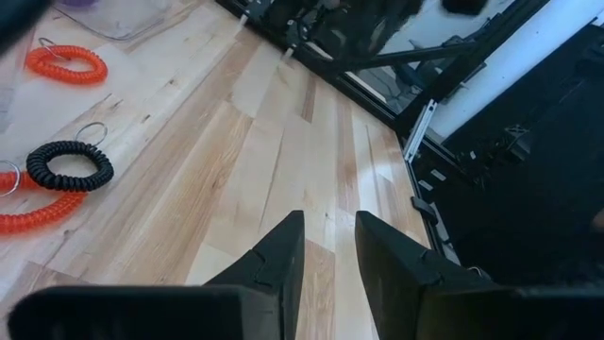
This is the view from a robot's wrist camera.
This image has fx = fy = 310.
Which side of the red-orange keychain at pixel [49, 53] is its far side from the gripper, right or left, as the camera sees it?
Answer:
left
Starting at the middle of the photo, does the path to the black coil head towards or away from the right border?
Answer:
away from
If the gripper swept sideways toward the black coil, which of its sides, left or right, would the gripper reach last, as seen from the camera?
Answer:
left
